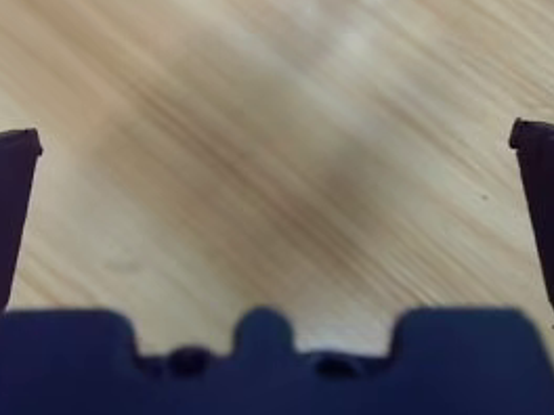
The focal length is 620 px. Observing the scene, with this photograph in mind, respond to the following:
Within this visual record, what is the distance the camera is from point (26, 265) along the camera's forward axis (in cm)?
24.6

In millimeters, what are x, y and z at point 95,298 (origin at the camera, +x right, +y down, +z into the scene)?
(-71, 36, 246)

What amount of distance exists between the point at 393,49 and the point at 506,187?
0.074 m

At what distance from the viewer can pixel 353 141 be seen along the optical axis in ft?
0.844

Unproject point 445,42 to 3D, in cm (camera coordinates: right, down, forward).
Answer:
(7.2, -7.0, 26.4)

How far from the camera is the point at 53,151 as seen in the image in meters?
0.252

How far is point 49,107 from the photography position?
254mm

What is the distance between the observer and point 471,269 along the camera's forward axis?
0.252 m

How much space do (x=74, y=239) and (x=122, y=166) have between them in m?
0.035

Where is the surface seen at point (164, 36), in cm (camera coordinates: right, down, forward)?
(-4.8, -7.3, 26.0)

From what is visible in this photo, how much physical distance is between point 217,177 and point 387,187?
0.228 ft

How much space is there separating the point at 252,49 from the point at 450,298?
0.130m

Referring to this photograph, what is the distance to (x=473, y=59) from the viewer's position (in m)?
0.263

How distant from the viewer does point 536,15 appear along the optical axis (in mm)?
266

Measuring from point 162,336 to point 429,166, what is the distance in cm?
12.7

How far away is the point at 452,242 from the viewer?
0.831 feet

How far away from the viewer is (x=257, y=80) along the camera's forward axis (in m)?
0.259

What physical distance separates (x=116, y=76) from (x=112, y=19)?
1.00 inches
